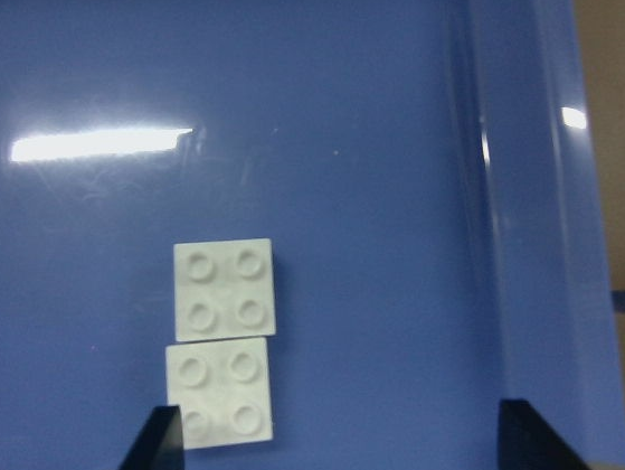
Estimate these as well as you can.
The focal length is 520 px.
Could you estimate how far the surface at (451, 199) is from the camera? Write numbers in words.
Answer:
Two hundred three millimetres
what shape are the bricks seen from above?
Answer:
They look square from above.
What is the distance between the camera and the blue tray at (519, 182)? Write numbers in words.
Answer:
One hundred ninety-three millimetres
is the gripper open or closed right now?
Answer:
It's open, with the fingers well apart.
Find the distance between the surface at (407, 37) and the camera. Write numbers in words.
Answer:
Two hundred twelve millimetres
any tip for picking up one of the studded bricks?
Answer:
grip it by opposite sides
